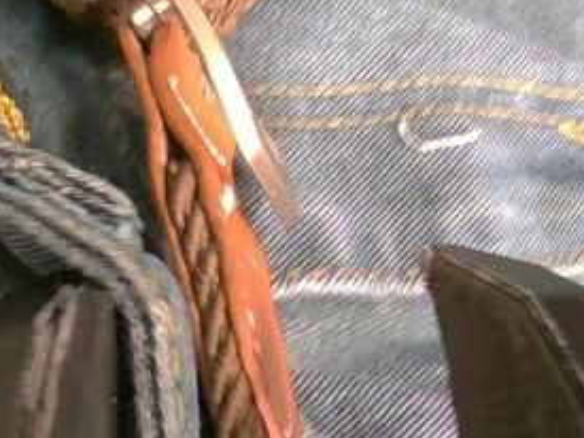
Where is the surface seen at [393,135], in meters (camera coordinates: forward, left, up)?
(0.140, -0.016, 0.013)

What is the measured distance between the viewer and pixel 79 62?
0.113 metres

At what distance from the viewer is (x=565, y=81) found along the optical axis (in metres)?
0.159

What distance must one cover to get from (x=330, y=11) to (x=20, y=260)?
0.246ft

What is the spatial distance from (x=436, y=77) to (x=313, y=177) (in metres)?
0.031

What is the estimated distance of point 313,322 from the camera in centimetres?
12.2

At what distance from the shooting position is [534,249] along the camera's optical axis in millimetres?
144

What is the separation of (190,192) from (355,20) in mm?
61

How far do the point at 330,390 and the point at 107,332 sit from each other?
48mm

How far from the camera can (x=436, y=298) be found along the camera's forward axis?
0.108 meters

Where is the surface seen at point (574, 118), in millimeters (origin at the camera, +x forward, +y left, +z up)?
(157, -50, 18)

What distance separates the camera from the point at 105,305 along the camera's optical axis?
8.0cm

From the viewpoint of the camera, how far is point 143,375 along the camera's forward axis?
0.260ft

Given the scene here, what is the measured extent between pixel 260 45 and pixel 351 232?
0.033 metres

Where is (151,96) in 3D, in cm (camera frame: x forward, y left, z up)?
(10.0, 1.7, 1.4)

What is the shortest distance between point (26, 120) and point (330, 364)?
5.4cm

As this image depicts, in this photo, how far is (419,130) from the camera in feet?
0.462

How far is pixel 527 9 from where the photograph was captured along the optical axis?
0.166 metres
